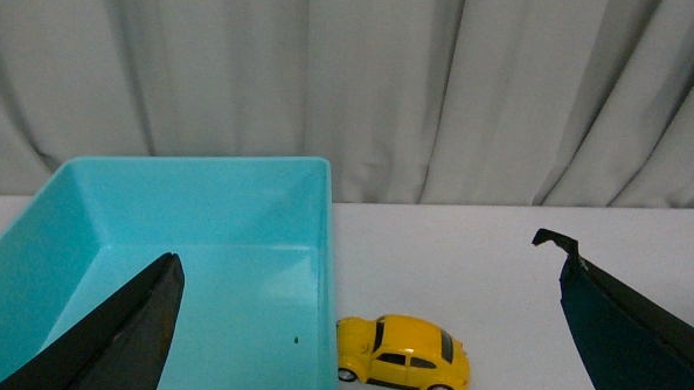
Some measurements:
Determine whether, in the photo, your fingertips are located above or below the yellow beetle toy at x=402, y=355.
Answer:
The fingertips appear above the yellow beetle toy at x=402, y=355 in the photo.
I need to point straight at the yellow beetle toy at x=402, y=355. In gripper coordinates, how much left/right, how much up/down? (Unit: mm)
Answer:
In the end effector's frame, pointing the fingers straight at the yellow beetle toy at x=402, y=355 calls for a shift of 51 millimetres right and 219 millimetres down.
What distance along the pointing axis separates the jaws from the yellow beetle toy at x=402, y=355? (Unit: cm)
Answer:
Approx. 14.0 centimetres.
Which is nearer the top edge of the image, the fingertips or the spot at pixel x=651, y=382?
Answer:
The fingertips are nearer the top of the image than the spot at pixel x=651, y=382.
